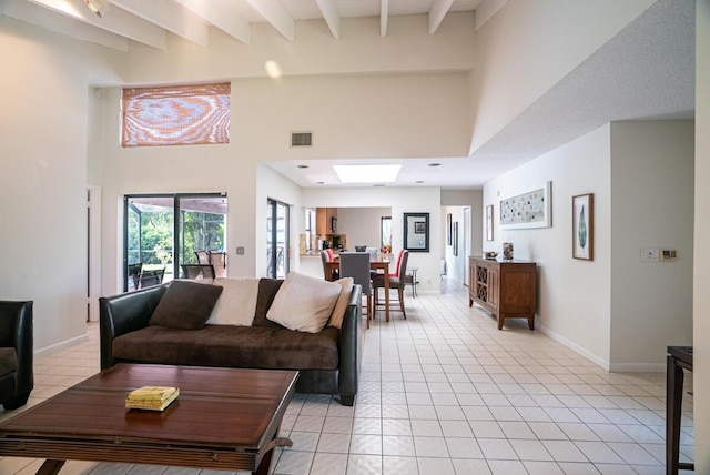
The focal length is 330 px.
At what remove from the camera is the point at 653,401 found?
2.54 m

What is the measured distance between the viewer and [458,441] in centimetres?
201

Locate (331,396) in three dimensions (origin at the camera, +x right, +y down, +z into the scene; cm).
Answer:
(-19, 126, 259)

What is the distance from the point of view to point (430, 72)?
14.3 feet

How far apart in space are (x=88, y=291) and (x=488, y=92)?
237 inches

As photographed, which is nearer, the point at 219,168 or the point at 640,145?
the point at 640,145

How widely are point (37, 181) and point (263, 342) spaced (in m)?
3.05

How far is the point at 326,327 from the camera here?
2717 millimetres

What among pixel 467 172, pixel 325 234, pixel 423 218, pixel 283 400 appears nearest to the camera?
pixel 283 400

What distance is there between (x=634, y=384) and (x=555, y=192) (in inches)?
86.7

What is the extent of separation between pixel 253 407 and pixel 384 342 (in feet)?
8.32

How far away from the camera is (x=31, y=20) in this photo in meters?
3.33

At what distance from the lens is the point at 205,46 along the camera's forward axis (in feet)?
14.9

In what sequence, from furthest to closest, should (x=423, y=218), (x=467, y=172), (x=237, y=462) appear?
(x=423, y=218) → (x=467, y=172) → (x=237, y=462)

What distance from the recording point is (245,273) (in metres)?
4.64

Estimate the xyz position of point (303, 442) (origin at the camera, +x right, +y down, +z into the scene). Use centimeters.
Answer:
(-31, 124, 199)

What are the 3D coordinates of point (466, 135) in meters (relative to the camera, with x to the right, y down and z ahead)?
(1.50, -1.36, 4.39)

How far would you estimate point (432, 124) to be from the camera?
4430 mm

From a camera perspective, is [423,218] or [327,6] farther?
[423,218]

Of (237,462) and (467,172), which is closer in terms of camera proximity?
(237,462)

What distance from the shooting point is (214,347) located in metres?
2.47

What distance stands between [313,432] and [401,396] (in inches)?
30.9

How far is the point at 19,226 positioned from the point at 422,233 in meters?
6.19
